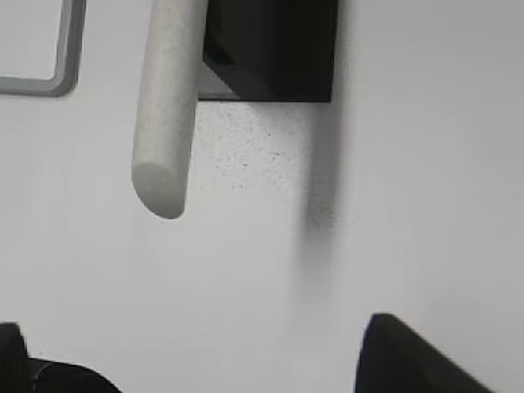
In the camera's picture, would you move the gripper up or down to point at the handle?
Up
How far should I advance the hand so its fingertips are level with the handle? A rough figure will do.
14 cm
